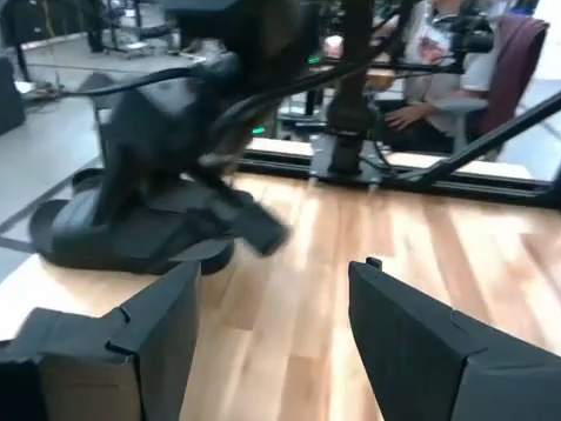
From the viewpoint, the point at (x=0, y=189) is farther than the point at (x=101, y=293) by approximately 196.6 centimetres.
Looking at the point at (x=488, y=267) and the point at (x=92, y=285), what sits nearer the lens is the point at (x=92, y=285).
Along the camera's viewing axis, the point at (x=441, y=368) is 6.4 centimetres out.
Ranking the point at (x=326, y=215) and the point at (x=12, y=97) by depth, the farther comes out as the point at (x=12, y=97).
